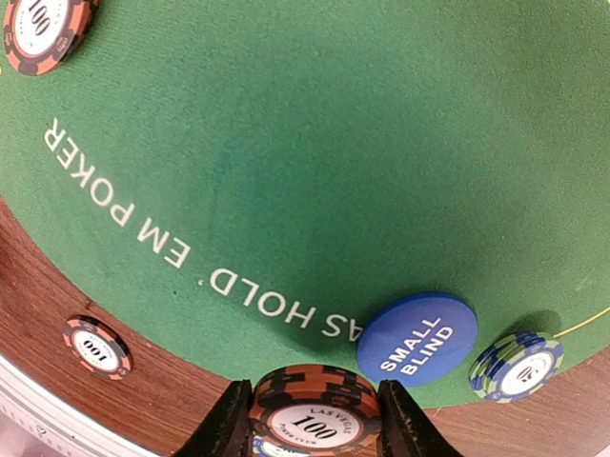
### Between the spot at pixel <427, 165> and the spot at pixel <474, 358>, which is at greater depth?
The spot at pixel <474, 358>

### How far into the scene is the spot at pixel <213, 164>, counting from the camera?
Approx. 9.1 centimeters

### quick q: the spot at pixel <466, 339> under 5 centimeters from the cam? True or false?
False

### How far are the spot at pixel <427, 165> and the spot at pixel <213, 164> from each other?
Approx. 6.3 centimeters

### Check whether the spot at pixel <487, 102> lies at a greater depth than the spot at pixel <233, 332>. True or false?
False

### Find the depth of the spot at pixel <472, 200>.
Approx. 9.4 centimeters

